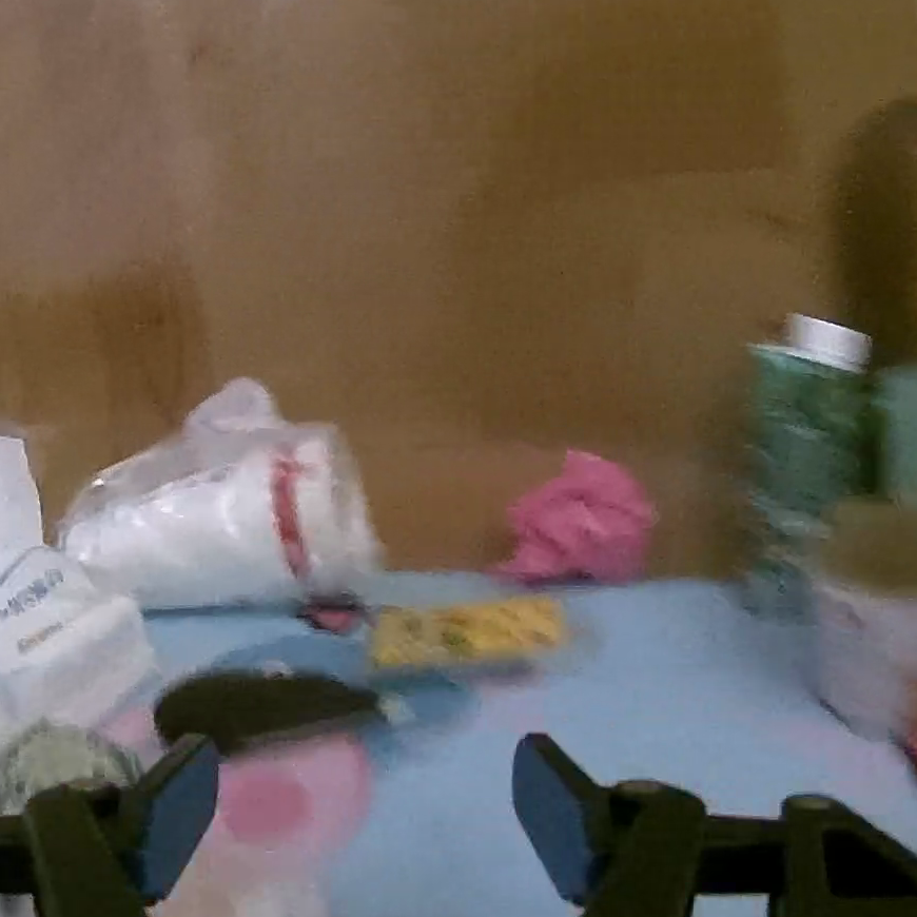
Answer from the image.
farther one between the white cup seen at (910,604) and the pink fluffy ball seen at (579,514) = The pink fluffy ball.
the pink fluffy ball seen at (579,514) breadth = 7 cm.
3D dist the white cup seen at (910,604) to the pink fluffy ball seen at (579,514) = 17 cm.
